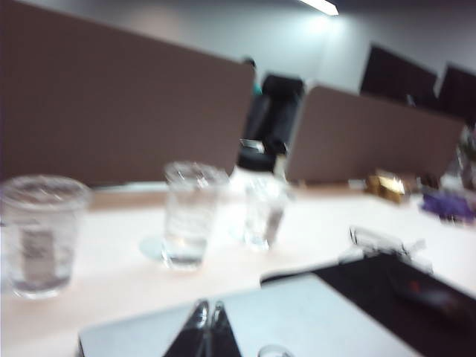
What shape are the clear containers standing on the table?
They are roughly cylindrical, a little wider at the top than at the base.
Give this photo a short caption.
Blurry view across a cluttered desk
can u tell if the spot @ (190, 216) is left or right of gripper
Pretty sure it's left.
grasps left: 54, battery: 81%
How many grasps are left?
54 grasps
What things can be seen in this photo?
Clear cups, a flat silver-grey object, a black mat, a table, brown partitions, a ceiling light
